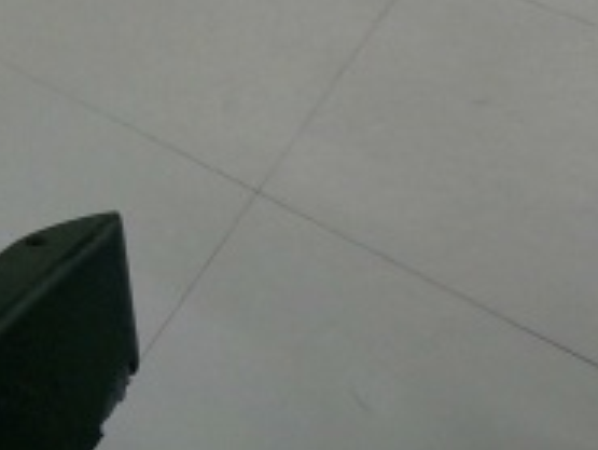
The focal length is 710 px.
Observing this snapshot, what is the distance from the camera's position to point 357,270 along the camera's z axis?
0.598ft

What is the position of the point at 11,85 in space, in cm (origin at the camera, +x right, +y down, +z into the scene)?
(-8.7, -4.3, 23.0)

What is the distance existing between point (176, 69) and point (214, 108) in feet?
0.066

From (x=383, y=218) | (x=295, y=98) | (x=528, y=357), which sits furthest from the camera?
(x=295, y=98)

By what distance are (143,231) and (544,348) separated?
11.0 centimetres

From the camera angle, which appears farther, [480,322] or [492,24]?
[492,24]

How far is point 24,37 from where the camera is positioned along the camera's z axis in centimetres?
23.7

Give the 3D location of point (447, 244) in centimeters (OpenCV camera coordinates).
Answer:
(3.9, 0.5, 18.0)

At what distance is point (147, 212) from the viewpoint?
20.2 centimetres

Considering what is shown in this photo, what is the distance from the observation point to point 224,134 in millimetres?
207

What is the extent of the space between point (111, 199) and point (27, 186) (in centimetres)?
2.6

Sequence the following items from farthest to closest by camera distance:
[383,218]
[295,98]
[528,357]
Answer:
[295,98] > [383,218] > [528,357]

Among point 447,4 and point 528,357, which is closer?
point 528,357

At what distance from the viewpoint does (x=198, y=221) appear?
0.198 metres

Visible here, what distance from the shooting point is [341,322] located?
7.00 inches

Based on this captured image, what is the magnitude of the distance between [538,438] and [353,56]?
0.119 m

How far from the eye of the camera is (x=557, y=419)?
0.516 feet

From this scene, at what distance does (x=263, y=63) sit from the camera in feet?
0.704

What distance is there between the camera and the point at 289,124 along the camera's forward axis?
0.204 metres

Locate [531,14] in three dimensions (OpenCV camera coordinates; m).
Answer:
(0.070, -0.063, 0.202)

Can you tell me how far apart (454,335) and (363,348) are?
0.023m

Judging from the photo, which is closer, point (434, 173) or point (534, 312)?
point (534, 312)

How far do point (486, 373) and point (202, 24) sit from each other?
13.7cm
